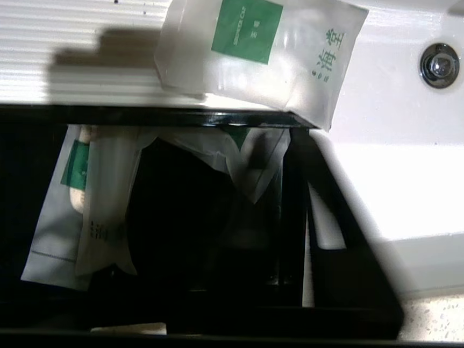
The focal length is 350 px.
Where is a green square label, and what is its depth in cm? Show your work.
Location: (248, 19)
Edges: (217, 20), (275, 35)
Apparent size = √((275 - 217)² + (35 - 20)²) = 60 px
Actual size ≈ 3.1 cm
Depth = focal length × actual size / apparent size = 350 × 3.1 / 60 = 18.1 cm
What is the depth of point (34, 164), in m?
0.224
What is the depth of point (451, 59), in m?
0.450
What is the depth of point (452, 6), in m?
0.393
